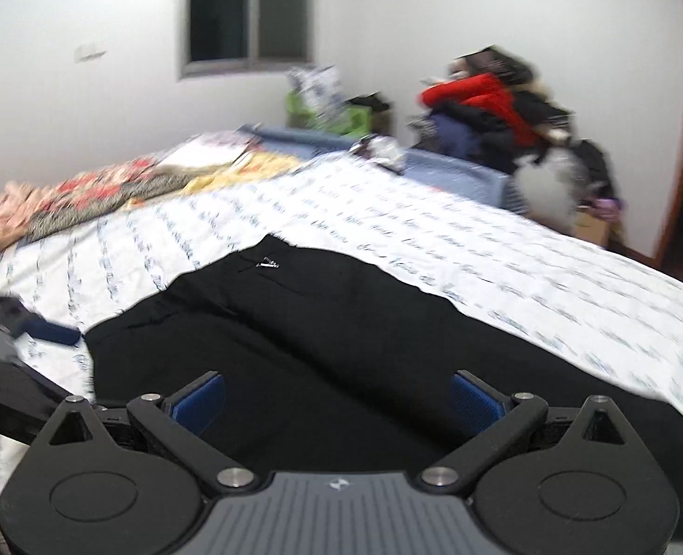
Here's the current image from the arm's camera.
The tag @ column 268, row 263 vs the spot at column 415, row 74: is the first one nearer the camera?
Yes.
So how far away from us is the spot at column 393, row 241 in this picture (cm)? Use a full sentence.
The distance from the camera to the spot at column 393, row 241 is 54.5 cm.
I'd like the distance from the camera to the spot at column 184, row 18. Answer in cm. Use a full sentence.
Along the camera's viewing axis, the spot at column 184, row 18 is 173.2 cm out.
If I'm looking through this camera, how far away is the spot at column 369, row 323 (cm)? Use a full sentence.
The spot at column 369, row 323 appears at a camera distance of 33.2 cm.
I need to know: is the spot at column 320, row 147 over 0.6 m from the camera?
Yes.
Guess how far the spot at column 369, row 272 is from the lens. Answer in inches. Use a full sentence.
The distance between the lens and the spot at column 369, row 272 is 16.3 in.
